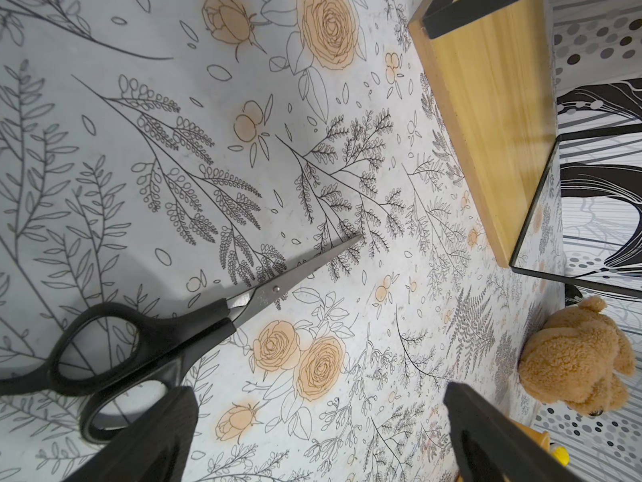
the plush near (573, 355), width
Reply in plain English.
roughly 20.7 centimetres
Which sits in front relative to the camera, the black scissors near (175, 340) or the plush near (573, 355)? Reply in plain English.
The black scissors is closer.
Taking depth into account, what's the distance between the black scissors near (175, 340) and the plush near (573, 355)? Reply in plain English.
That's roughly 55.4 centimetres.
